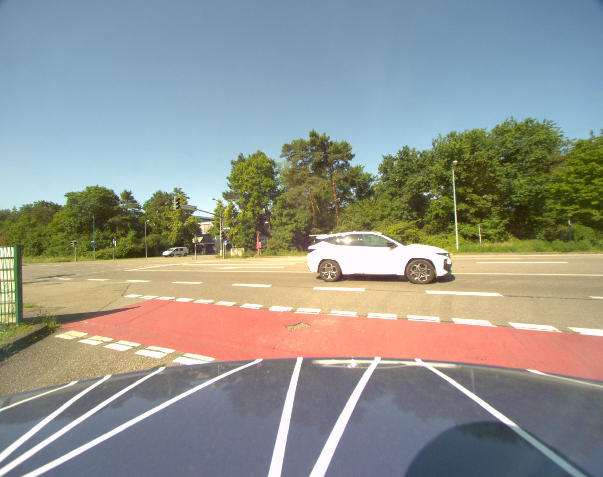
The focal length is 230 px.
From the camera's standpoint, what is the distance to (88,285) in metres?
10.1

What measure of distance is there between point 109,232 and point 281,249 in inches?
1530

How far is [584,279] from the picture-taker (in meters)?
6.32

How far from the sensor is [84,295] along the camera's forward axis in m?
7.80

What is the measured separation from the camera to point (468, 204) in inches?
1082

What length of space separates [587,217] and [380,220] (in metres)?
17.3

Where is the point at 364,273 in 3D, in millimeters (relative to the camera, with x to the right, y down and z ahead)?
(1933, 1093, 7057)

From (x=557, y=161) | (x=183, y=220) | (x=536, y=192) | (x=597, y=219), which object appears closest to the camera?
(x=597, y=219)

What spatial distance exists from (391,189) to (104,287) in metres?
32.9

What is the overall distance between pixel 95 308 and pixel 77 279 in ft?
29.5

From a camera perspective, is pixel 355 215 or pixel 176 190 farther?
pixel 176 190

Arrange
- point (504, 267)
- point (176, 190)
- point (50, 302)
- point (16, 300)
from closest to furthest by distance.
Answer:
1. point (16, 300)
2. point (50, 302)
3. point (504, 267)
4. point (176, 190)

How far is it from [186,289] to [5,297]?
420cm

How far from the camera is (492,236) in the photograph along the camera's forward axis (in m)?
25.9

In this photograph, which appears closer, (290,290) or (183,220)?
(290,290)

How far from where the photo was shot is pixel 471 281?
6.88m

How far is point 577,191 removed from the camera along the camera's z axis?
62.0ft

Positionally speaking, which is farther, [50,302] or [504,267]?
[504,267]

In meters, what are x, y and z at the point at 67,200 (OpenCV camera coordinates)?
(-48.71, -7.77, 47.73)

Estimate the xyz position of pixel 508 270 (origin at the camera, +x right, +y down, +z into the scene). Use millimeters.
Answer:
(7374, 1135, 8189)

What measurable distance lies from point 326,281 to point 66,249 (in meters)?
61.3

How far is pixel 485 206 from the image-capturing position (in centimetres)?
2590

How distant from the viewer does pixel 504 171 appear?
24219 millimetres
